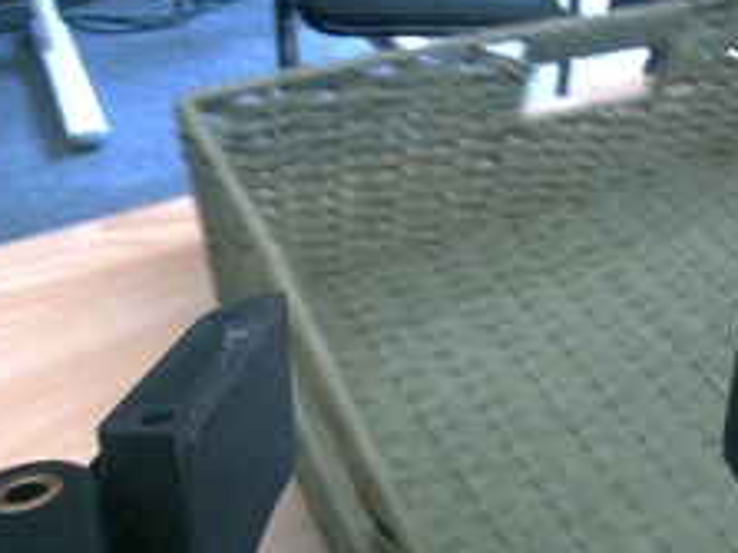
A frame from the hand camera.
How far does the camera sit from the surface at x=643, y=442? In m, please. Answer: 0.287
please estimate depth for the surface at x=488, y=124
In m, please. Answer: 0.326
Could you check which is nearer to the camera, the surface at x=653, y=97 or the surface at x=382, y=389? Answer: surface at x=382, y=389
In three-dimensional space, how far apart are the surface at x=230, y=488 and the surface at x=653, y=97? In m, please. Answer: 0.344
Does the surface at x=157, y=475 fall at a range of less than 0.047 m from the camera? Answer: Nope
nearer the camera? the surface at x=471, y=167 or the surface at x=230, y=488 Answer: surface at x=230, y=488
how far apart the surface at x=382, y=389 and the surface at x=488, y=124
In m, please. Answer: 0.128
